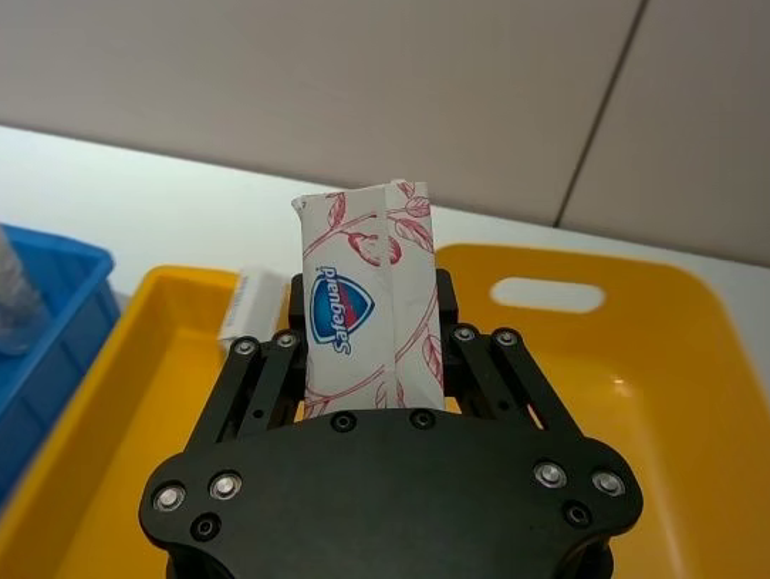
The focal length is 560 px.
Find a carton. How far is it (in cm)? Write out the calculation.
Position in the image: (362, 282)
Edge pixels: (304, 302), (434, 293)
Span in the image = √((434 - 304)² + (302 - 293)²) = 130 px
Physical span ≈ 3.6 cm
Distance from the camera = focal length · physical span / span in the image = 560 · 3.6 / 130 = 15.5 cm
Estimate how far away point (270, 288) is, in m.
0.370
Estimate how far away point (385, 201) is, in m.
0.151
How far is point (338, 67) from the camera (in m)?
0.519
